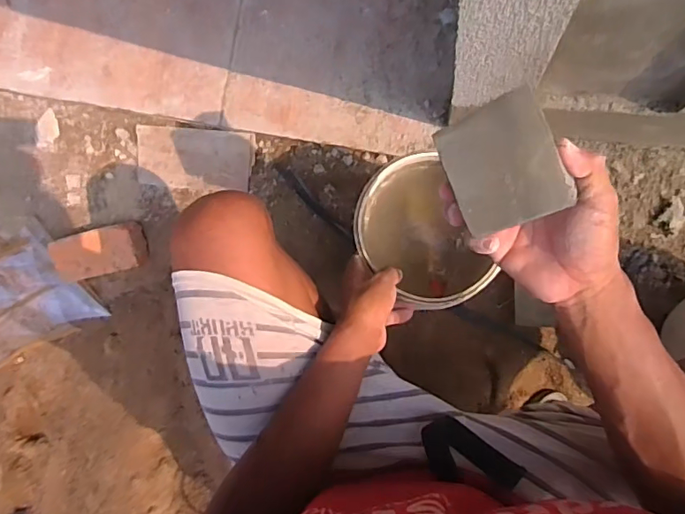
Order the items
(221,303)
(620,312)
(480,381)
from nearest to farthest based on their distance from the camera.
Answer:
(620,312)
(221,303)
(480,381)

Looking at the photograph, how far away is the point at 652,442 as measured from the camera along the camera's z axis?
0.362 metres

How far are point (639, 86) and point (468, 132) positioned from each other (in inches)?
14.40

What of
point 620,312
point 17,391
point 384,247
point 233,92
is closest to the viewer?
point 620,312

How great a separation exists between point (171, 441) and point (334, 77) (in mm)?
632

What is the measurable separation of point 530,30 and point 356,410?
0.386 metres

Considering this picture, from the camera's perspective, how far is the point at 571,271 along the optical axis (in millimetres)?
358

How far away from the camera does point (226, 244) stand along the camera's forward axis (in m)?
0.468

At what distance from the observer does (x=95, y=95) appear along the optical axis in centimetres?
85.6

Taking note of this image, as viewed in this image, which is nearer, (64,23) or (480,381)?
(480,381)

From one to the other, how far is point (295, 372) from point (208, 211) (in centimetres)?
17.2

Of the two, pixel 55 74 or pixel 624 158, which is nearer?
pixel 624 158

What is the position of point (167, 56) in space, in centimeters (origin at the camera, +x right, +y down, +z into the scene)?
(-28.3, -32.6, 83.6)

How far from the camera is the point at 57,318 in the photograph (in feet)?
3.061

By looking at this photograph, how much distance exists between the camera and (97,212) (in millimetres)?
926

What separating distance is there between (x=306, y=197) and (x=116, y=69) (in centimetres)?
38.2

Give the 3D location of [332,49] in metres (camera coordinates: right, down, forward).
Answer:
(-0.014, -0.319, 0.781)

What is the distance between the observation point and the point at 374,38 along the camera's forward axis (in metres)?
0.774

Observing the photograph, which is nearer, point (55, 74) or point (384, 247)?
point (384, 247)

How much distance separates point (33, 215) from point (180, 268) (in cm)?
61.9

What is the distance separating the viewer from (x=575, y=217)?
1.142ft

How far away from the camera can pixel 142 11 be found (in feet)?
2.747

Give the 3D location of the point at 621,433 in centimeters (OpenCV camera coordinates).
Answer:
(21.3, 13.4, 37.7)
